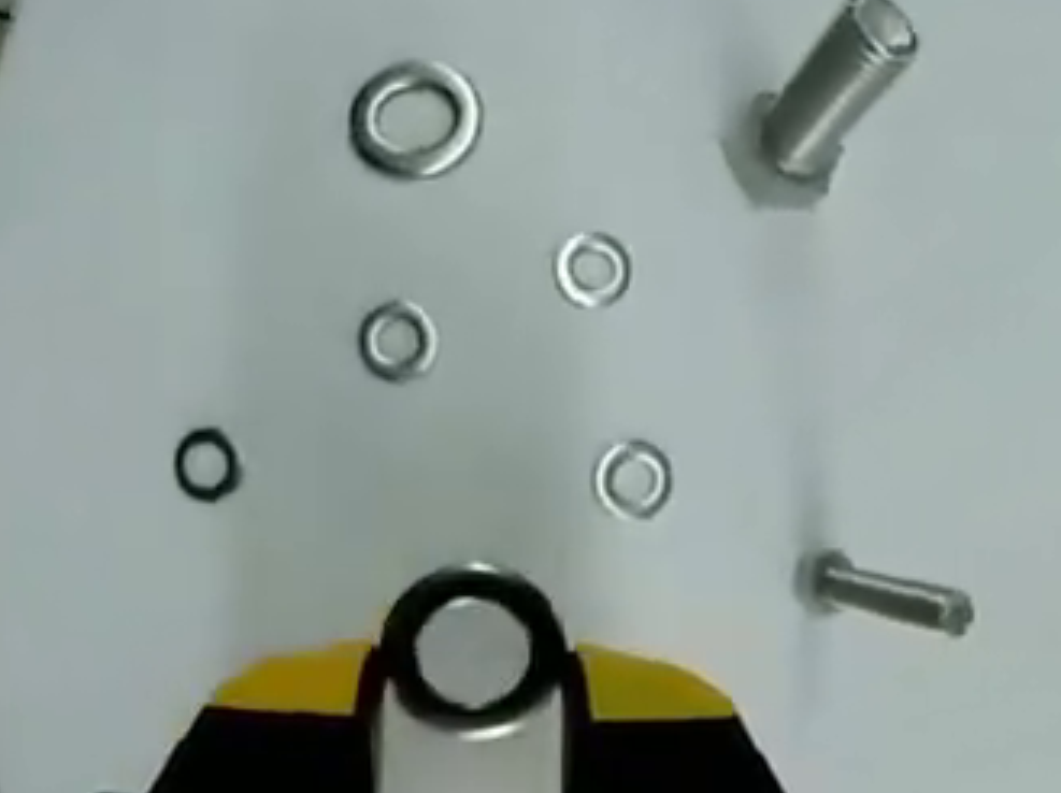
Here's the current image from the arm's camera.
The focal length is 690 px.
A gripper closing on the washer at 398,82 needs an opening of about 3.4 cm.
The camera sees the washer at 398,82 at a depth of 18.1 cm.
